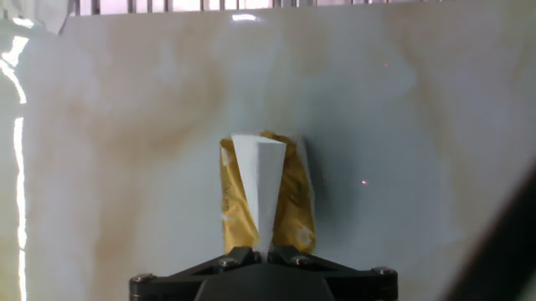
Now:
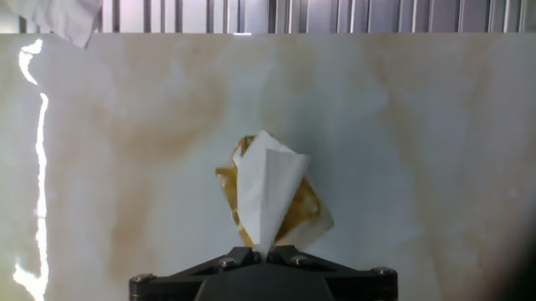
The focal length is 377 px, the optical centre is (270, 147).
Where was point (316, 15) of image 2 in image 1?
out of view
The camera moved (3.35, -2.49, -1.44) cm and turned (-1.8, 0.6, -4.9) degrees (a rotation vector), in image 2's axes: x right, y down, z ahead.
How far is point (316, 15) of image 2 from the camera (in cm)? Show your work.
Same point in image 1: out of view, so can't triangulate
Depth by eye ~ 45.9 cm
